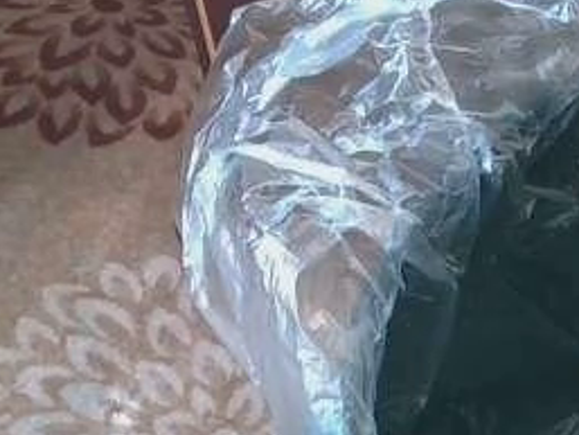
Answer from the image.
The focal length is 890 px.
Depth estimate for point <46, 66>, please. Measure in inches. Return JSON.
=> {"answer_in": 42.3}
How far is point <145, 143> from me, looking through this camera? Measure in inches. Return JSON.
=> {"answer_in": 39.4}
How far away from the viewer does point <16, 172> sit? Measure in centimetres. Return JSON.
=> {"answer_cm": 92.9}
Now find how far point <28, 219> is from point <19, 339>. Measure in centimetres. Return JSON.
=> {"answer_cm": 15.4}
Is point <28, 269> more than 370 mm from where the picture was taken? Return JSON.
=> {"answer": true}
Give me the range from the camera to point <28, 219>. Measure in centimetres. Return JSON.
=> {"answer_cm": 88.1}
